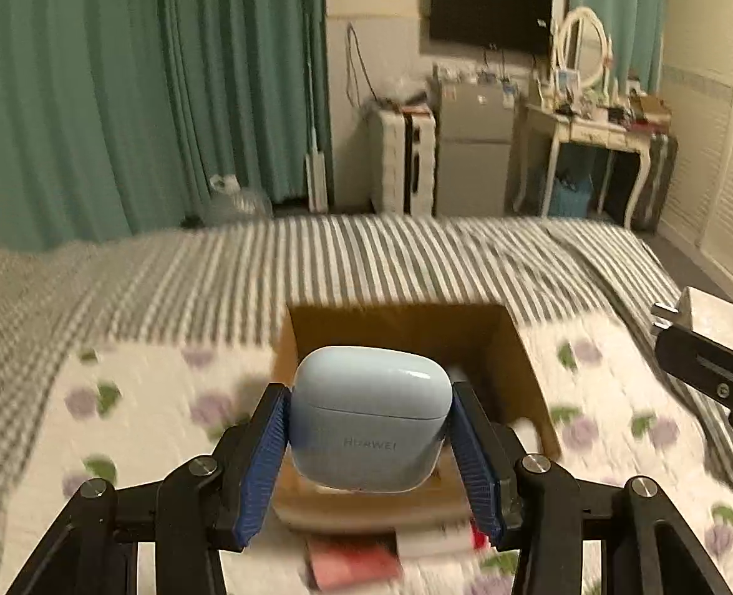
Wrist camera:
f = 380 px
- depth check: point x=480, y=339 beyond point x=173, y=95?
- nope
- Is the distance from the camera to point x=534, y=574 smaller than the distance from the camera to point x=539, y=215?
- yep
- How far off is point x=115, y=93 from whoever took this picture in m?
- about 1.22 m
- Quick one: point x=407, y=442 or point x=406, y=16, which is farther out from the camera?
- point x=406, y=16
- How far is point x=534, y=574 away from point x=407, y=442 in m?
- about 0.06 m
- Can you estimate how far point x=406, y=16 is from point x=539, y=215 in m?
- about 1.35 m
